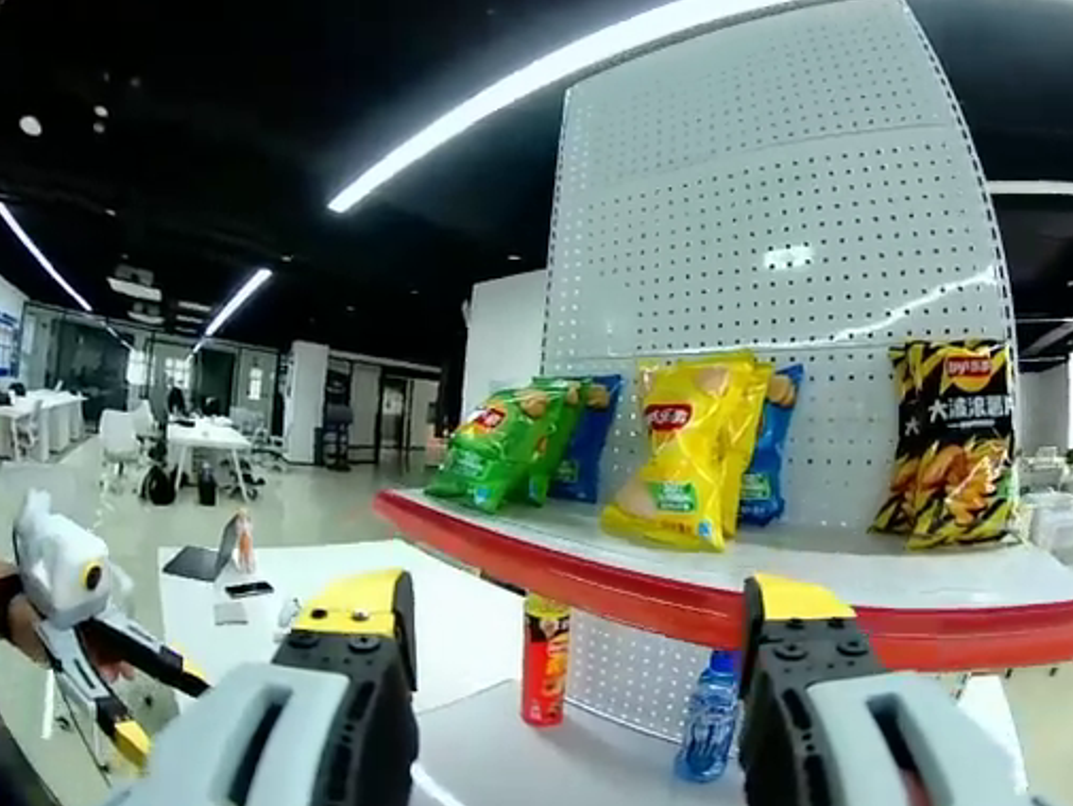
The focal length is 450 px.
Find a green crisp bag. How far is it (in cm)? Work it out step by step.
Pixel: (494, 447)
Endpoints: (460, 427), (531, 461)
Span in pixels = sqrt((531 - 460)^2 + (461 - 427)^2) = 79 px
Real span: about 9.2 cm
Depth = focal length * real span / span in pixels = 450 * 9.2 / 79 = 52.4 cm
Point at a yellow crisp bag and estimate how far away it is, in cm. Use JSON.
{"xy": [670, 505], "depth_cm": 35.7}
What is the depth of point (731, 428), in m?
0.429
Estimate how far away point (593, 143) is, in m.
0.765
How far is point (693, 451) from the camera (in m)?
0.371
